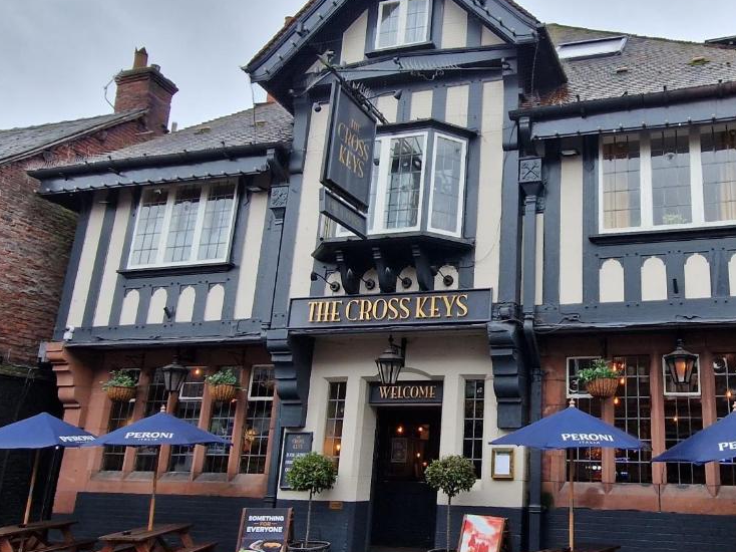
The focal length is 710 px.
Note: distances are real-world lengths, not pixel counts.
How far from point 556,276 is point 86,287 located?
9.50m

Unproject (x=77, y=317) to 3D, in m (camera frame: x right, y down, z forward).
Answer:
(-5.85, 0.84, 14.80)

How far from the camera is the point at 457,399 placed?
1157 centimetres

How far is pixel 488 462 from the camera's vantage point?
11.0m

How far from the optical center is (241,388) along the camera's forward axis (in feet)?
44.1

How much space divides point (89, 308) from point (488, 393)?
8365mm

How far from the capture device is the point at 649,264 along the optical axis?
10.8m

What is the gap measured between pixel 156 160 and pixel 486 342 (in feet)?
24.8

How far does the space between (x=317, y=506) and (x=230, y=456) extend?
7.07ft

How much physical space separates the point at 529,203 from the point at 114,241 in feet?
28.3

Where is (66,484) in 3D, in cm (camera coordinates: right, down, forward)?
(-578, 401, 1413)

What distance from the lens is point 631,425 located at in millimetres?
10713

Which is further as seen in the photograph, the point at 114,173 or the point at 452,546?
the point at 114,173

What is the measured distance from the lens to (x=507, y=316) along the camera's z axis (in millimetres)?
10904

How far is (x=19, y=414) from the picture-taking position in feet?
50.4

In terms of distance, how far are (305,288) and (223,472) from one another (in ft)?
12.4

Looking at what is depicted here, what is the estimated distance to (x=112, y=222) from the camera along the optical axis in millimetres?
15289

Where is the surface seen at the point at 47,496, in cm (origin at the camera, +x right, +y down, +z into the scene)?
(-703, 485, 1619)

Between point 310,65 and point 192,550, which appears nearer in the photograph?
point 192,550

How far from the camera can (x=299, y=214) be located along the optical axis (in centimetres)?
1325
